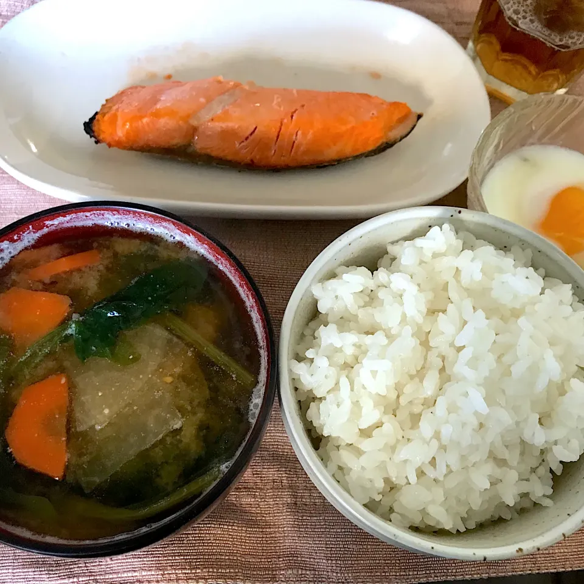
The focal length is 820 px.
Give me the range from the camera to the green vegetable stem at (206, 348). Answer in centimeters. 30.2 centimeters.
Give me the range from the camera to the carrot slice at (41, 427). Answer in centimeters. 28.6 centimeters.
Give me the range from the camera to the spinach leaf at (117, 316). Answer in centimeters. 30.0 centimeters.
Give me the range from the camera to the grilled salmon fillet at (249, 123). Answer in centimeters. 36.8 centimeters.
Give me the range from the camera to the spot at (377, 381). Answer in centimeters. 28.3 centimeters.
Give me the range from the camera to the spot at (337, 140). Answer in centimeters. 37.1 centimeters.
